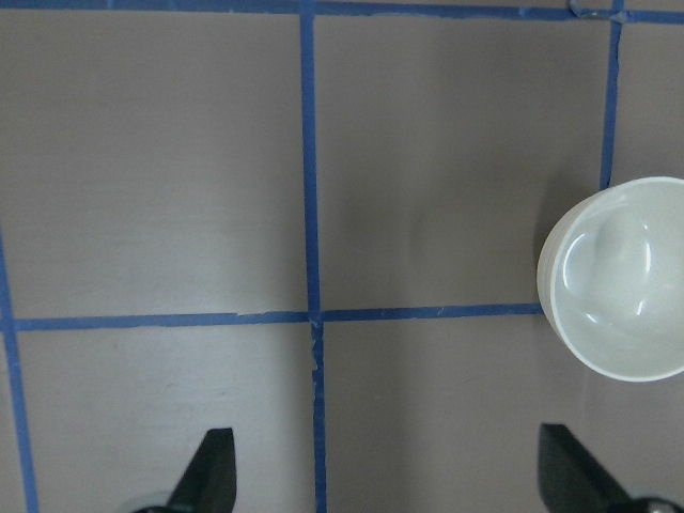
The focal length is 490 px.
Q: I need to know which of pixel x=580, y=495 and pixel x=276, y=74 is farther from the camera.
A: It's pixel x=276, y=74.
Q: How much distance separates the camera from pixel x=337, y=37?
A: Roughly 41.6 cm from the viewpoint.
Q: Say the depth of pixel x=370, y=189.
A: The depth is 43.9 cm.
